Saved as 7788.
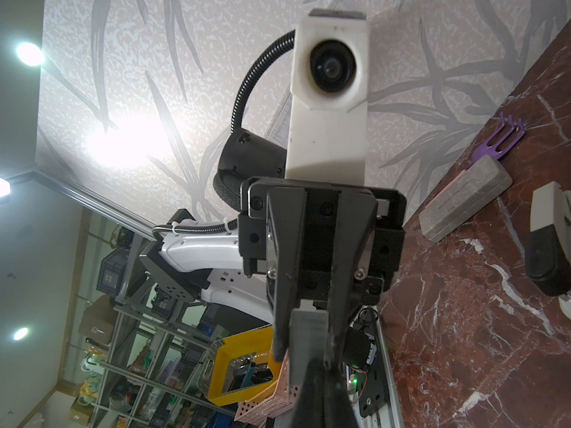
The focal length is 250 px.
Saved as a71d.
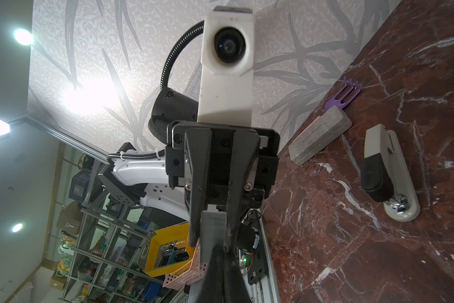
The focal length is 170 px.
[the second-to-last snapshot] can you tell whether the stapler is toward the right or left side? Right
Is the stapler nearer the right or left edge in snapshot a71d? Right
